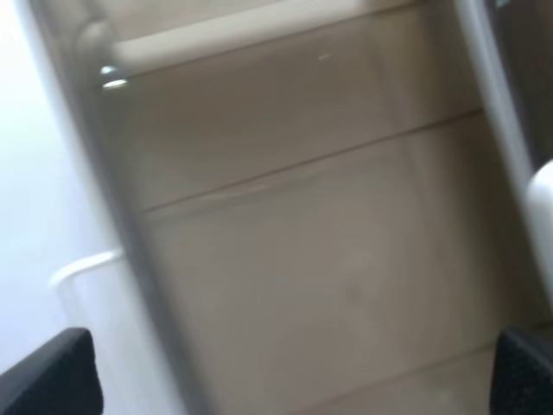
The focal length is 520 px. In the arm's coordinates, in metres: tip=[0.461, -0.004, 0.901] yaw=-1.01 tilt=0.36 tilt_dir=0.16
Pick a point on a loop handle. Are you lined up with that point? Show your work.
Loop handle: at (82, 270)
Going straight down, the gripper lands at: (228, 243)
Error right in the picture ≈ -0.075 m
Error up in the picture ≈ -0.013 m
Picture right, in the arm's axes = (cos(yaw), sin(yaw)) = (cos(-1.01), sin(-1.01)) = (0.532, -0.847)
Picture up, in the arm's axes = (-sin(yaw), cos(yaw)) = (0.847, 0.532)
Move = error right × picture right + error up × picture up = -0.075 × (0.532, -0.847) + (-0.013) × (0.847, 0.532) = (-0.051, 0.057) m
New position = tip + move = (0.461, -0.004) + (-0.051, 0.057) = (0.410, 0.053) m
Distance to move = √((-0.051)² + 0.057²) = 0.076 m
Lined up (within 0.02 m)? 0.076 ≥ 0.02, so no
